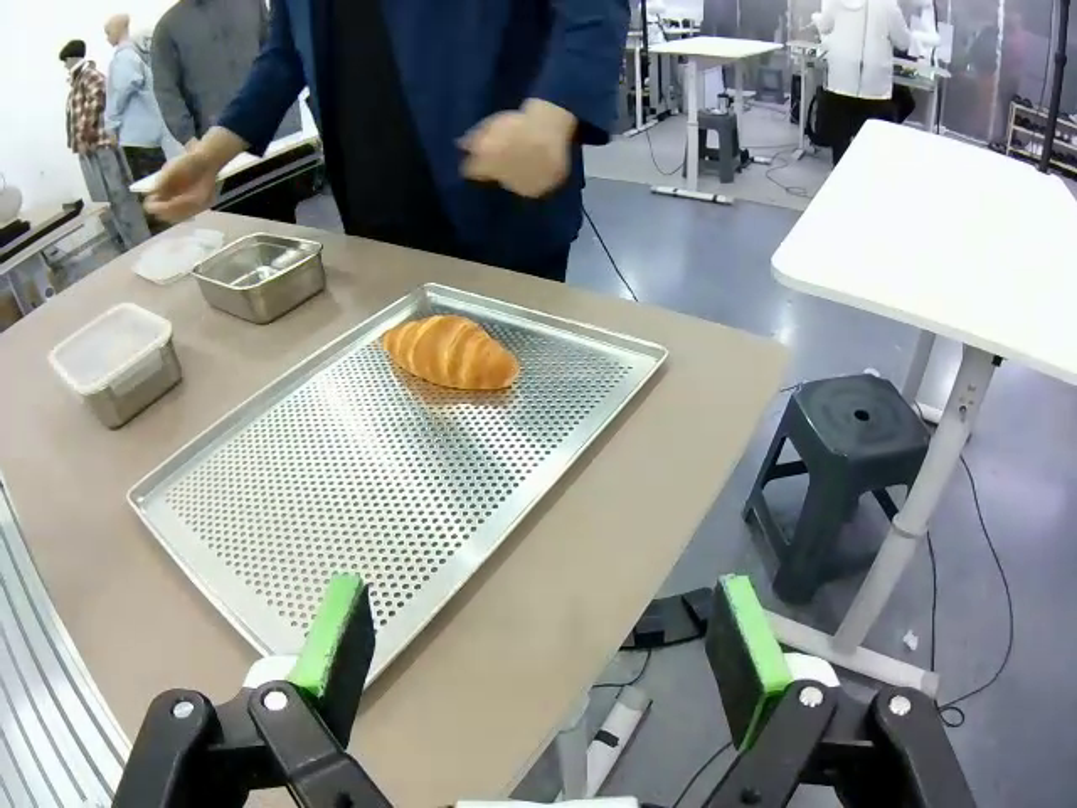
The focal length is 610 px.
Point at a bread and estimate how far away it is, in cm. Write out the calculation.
Pixel: (446, 349)
Edge pixels: (443, 384), (460, 317)
Size in pixels = √((460 − 443)² + (384 − 317)²) = 69 px
True size ≈ 6.2 cm
Depth = focal length × true size / size in pixels = 610 × 6.2 / 69 = 54.8 cm
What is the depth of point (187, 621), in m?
0.36
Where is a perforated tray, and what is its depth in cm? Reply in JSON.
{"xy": [382, 475], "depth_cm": 46.0}
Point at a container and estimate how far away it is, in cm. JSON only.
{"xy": [110, 377], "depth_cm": 50.6}
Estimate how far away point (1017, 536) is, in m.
1.30
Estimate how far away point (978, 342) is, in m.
0.54
